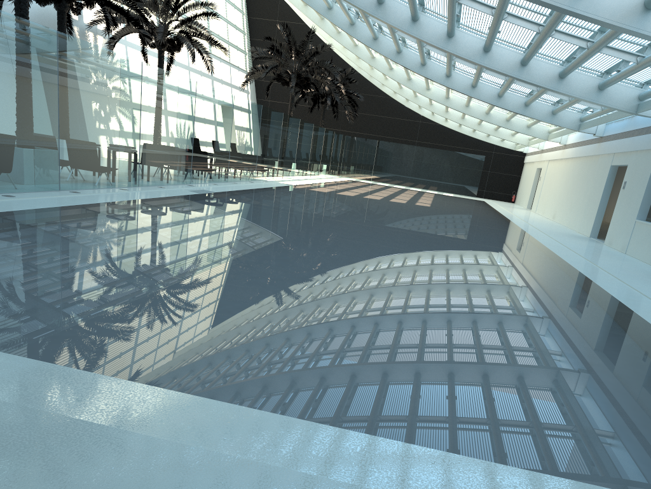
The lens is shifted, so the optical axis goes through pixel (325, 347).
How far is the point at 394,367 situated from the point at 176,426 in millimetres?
1813

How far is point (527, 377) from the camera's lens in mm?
4273

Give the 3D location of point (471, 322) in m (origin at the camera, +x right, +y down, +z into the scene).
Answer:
(1.48, -0.26, 5.62)

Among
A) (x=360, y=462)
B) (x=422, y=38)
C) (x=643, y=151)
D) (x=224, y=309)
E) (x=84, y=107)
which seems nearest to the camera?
(x=360, y=462)

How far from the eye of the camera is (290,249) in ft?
26.6

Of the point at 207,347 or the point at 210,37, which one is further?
the point at 210,37

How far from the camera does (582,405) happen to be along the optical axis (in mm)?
3862

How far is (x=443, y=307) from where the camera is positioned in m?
6.07

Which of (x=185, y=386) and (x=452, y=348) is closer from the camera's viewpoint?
(x=185, y=386)

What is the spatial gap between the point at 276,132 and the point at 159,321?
19.8 metres

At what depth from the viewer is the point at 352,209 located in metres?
16.0

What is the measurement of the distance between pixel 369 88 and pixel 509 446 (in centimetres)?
3846

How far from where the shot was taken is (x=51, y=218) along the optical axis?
7.74 meters

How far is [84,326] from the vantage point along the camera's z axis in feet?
12.9

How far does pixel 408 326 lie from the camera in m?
5.15

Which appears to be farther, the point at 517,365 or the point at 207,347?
the point at 517,365

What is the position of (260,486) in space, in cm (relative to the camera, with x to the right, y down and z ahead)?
(-27, 58, 233)

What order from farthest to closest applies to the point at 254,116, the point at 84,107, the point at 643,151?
the point at 254,116 → the point at 643,151 → the point at 84,107

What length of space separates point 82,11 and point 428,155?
886 inches

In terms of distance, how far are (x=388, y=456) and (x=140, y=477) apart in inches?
47.0

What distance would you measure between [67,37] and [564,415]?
34.0 feet

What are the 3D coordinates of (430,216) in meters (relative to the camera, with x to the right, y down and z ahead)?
(3.30, -4.11, 17.41)

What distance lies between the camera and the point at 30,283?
4.74m
